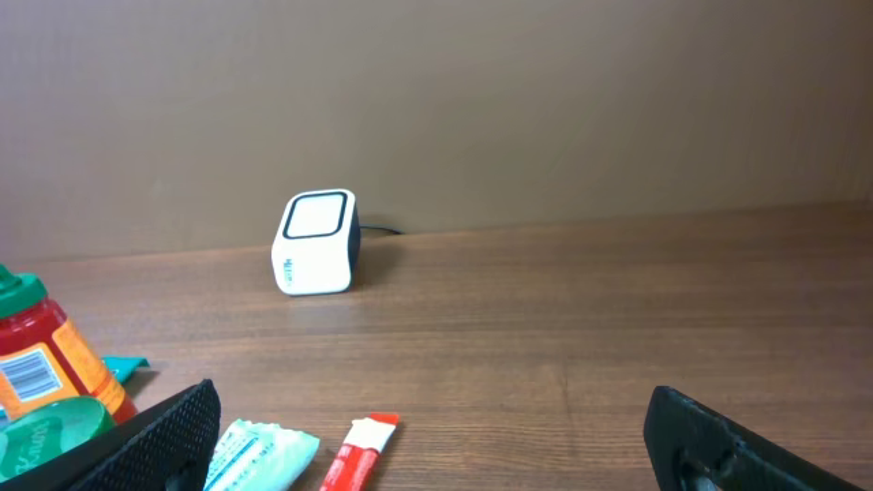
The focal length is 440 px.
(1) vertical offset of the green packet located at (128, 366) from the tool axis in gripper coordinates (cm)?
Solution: down: 20.1 cm
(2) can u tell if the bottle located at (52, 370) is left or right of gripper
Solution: left
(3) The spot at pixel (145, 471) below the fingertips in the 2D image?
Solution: yes
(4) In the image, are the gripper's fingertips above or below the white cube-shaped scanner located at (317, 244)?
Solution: below
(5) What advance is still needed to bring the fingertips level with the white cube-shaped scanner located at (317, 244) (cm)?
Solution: 38.7 cm
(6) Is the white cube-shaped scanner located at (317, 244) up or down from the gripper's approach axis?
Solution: down
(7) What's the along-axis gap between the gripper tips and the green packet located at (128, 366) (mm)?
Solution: 249 mm
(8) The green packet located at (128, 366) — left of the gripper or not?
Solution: yes
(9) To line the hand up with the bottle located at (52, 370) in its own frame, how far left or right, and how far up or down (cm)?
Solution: left: 23.8 cm; down: 11.4 cm
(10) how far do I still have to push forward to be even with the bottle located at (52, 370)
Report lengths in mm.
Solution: 143 mm
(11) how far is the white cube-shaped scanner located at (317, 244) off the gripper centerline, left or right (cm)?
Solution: left: 13.4 cm
